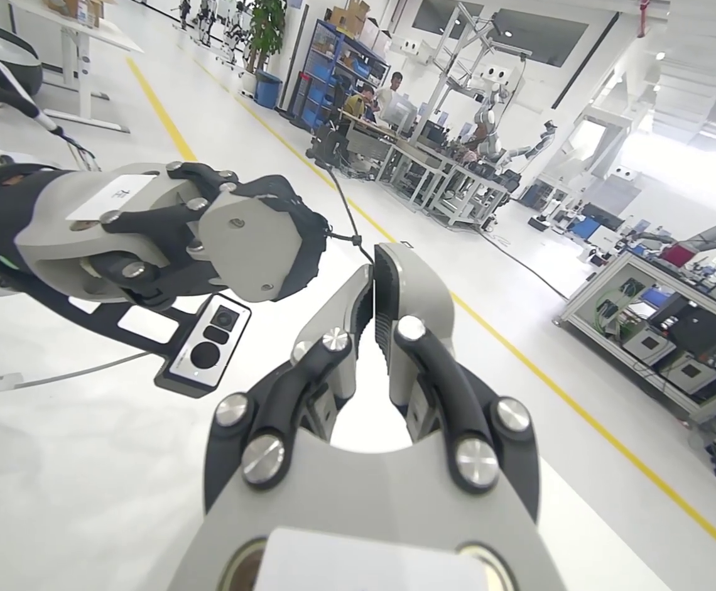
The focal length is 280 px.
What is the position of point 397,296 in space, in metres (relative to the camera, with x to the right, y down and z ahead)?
(0.014, -0.001, 0.097)

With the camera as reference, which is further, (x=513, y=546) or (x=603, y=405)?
(x=603, y=405)

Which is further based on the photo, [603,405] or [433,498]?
[603,405]

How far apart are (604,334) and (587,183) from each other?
396.8 centimetres

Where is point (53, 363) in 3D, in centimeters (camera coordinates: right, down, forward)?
(-31.3, 6.6, 31.7)

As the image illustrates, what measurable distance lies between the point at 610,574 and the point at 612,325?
301.9 centimetres

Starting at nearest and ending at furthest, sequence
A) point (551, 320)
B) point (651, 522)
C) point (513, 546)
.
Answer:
point (513, 546) < point (651, 522) < point (551, 320)

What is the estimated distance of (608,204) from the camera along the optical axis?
16.239ft

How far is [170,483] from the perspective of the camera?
291 mm

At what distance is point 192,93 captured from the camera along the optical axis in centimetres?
342.3

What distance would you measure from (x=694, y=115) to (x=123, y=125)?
24.614 feet

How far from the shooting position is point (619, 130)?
173.44 inches

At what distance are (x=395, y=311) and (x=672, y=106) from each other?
710.6 cm

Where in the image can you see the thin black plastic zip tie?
(356, 240)

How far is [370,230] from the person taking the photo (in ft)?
8.77

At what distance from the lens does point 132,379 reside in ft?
1.11

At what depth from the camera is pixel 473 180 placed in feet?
12.12

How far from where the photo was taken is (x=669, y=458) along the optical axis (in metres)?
1.85
